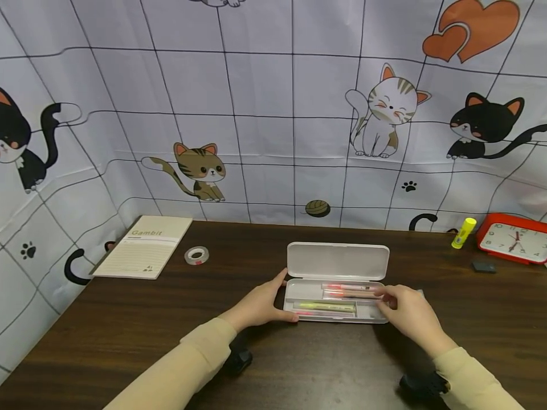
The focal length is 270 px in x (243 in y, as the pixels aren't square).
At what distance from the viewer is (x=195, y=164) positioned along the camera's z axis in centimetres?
65.0

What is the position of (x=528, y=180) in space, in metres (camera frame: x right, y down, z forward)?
(0.523, -0.057, 0.499)

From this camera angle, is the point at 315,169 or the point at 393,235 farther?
the point at 393,235

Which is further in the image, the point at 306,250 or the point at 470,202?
the point at 470,202

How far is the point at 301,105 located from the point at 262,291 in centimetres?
39.1

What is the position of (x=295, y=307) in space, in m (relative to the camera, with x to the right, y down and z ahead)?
(0.043, 0.219, 0.526)

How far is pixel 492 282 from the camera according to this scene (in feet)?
1.732

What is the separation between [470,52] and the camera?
39.2 cm

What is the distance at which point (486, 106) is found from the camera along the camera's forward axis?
436 millimetres

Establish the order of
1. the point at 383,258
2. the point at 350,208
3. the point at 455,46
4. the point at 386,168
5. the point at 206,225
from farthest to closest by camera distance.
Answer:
1. the point at 206,225
2. the point at 350,208
3. the point at 386,168
4. the point at 383,258
5. the point at 455,46

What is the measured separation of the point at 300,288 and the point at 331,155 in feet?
1.044

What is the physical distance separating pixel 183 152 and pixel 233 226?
238mm

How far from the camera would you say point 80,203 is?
2.023 feet

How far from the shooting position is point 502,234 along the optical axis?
0.564m

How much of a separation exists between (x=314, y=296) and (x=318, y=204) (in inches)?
9.65

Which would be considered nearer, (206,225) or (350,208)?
(350,208)

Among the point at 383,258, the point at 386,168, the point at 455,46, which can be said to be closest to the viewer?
the point at 455,46

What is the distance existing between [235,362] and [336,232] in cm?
40.7

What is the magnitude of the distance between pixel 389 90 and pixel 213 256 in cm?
53.4

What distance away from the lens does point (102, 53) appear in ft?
1.741

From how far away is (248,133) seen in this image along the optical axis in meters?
0.579

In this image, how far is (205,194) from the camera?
701 millimetres

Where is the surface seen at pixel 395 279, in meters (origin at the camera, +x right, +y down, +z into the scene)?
(0.255, 0.175, 0.547)
